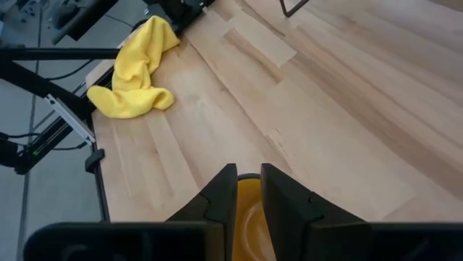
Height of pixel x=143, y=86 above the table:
2 cm
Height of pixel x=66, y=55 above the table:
14 cm
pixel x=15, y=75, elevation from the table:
18 cm
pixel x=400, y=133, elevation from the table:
0 cm
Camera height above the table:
33 cm
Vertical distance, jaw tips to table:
23 cm
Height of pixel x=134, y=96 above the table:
3 cm
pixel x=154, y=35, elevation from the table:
6 cm
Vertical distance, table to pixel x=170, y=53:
0 cm
